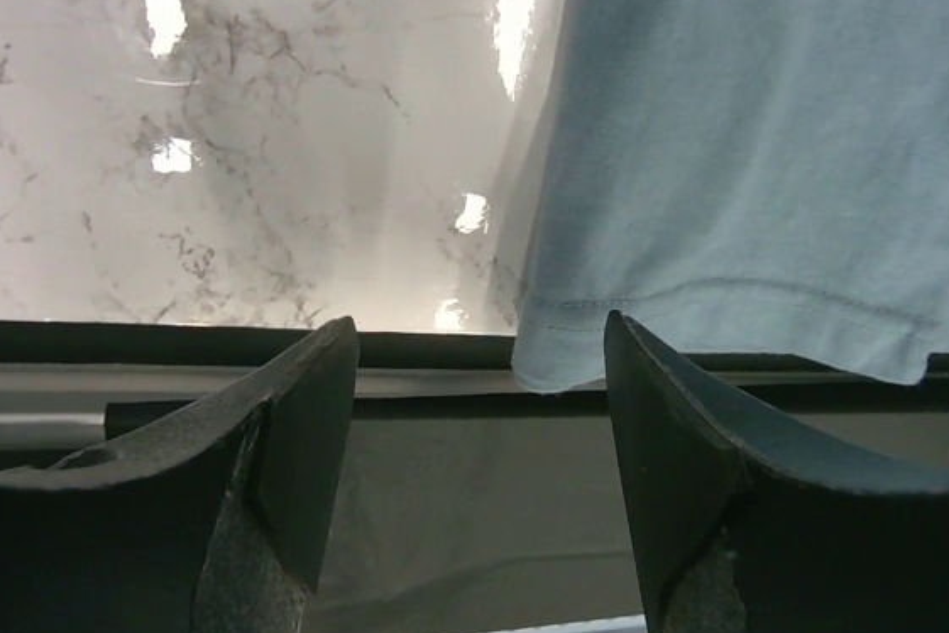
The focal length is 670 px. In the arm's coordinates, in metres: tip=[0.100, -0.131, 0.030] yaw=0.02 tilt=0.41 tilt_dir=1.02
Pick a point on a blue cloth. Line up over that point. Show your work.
Blue cloth: pixel (780, 175)
Spot straight below the gripper: (454, 276)
Error right in the image ≈ 0.088 m
Error up in the image ≈ 0.020 m
Image right, in the arm's axes = (cos(yaw), sin(yaw)) = (cos(0.02), sin(0.02)) = (1.000, 0.020)
Image up, in the arm's axes = (-sin(yaw), cos(yaw)) = (-0.020, 1.000)
Move = error right × image right + error up × image up = 0.088 × (1.000, 0.020) + 0.020 × (-0.020, 1.000) = (0.088, 0.022) m
Goal = tip + move = (0.100, -0.131) + (0.088, 0.022) = (0.188, -0.109) m
Distance to move = √(0.088² + 0.022²) = 0.091 m
Lined up before the move (within 0.02 m)? 0.091 ≥ 0.02, so no
